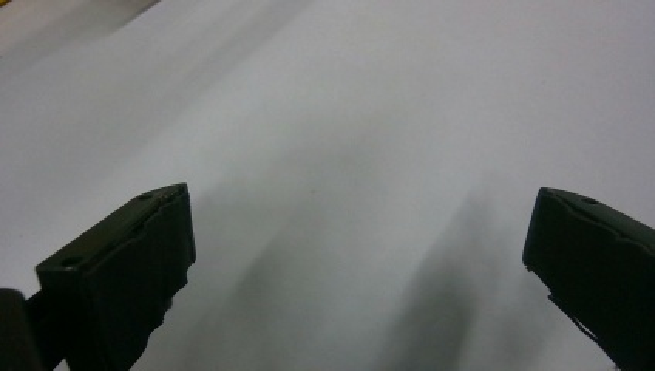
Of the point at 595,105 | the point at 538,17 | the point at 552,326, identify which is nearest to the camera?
the point at 552,326

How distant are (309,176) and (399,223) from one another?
0.127 feet

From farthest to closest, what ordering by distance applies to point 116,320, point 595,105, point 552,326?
point 595,105 → point 552,326 → point 116,320

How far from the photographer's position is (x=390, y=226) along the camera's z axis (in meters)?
0.12

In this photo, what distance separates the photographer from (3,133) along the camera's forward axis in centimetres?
14.0

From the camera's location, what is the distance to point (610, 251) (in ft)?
0.20

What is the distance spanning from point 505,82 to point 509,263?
3.26 inches

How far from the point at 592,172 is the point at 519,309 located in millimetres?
66

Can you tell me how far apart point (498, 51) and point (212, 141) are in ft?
0.45

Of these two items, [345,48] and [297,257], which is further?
[345,48]

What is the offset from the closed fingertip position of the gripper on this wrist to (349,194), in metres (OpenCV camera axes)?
(-0.001, -0.004, 0.016)

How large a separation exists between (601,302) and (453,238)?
5.9 centimetres

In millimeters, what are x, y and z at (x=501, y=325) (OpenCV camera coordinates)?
(58, 47, 111)

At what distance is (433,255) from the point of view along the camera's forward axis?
0.12 metres

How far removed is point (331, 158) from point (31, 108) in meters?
0.13

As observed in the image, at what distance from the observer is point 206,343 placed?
0.355 ft

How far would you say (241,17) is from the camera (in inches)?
6.59

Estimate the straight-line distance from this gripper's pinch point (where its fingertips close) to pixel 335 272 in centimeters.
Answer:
2.4

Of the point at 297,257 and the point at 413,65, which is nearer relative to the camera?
the point at 297,257

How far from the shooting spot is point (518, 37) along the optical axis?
16.2 centimetres

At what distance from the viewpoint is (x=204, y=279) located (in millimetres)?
116

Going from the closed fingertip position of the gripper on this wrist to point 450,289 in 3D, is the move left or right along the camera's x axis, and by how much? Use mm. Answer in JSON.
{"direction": "right", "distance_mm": 33}

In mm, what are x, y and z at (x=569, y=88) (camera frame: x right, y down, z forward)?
(109, -44, 150)

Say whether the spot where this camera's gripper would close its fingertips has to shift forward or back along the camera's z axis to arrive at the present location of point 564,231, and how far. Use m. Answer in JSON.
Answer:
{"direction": "back", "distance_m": 0.044}

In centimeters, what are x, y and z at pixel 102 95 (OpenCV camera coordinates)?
(-10.0, -4.0, 14.8)

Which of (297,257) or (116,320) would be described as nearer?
(116,320)

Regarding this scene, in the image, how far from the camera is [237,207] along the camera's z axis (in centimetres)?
12.7
